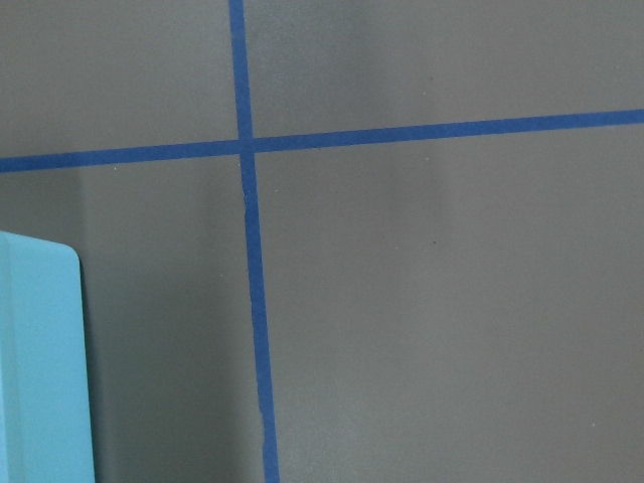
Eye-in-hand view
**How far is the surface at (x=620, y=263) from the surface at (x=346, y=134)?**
217 mm

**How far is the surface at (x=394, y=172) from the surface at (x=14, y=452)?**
272 mm

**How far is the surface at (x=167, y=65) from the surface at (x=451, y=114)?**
203 mm

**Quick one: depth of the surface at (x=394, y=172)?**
328 mm

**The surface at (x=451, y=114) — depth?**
331 mm

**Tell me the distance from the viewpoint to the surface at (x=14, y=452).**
224 mm

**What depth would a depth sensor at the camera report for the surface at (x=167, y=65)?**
325 mm

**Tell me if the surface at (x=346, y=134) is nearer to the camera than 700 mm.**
yes

